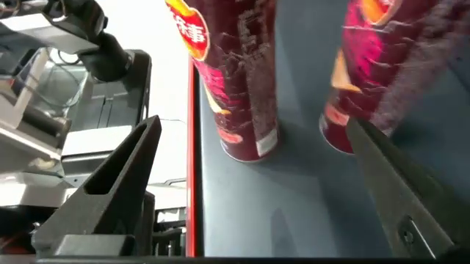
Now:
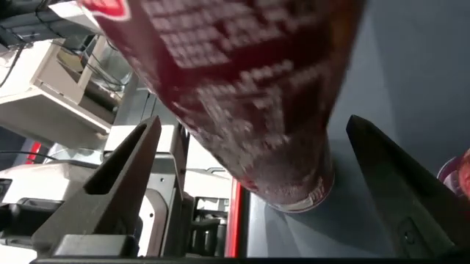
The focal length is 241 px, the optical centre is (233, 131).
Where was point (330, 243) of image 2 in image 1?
[262, 175]
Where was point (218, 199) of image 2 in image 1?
[178, 209]
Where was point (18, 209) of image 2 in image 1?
out of view
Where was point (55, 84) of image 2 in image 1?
out of view
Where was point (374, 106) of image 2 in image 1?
[282, 81]
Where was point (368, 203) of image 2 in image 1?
[283, 144]
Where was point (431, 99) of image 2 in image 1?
[316, 73]
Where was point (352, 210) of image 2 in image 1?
[274, 150]
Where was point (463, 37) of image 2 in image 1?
[331, 35]
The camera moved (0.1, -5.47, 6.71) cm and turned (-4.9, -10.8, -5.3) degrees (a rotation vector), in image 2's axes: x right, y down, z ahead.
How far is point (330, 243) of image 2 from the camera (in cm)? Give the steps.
In image 1: (262, 175)
Lens distortion: small
Without the rotation = (262, 175) rotated by (4.9, 10.8, 5.3) degrees = (306, 160)
Disparity in y = 160 - 243 = -83 px
Pixels from centre = 160 - 131 = 29 px
Depth = (focal length * move down - pixels from centre * move ahead) / disparity = (241 * (-5.47) - 29 * 6.71) / (-83) = (-1318.27 - 194.59) / (-83) = -1512.86 / (-83) = 18.2 cm
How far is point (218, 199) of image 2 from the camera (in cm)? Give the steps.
In image 1: (178, 209)
Lens distortion: small
Without the rotation = (178, 209) rotated by (4.9, 10.8, 5.3) degrees = (219, 182)
Disparity in y = 182 - 199 = -17 px
Pixels from centre = 182 - 131 = 51 px
Depth = (focal length * move down - pixels from centre * move ahead) / disparity = (241 * (-5.47) - 51 * 6.71) / (-17) = (-1318.27 - 342.21) / (-17) = -1660.48 / (-17) = 97.7 cm
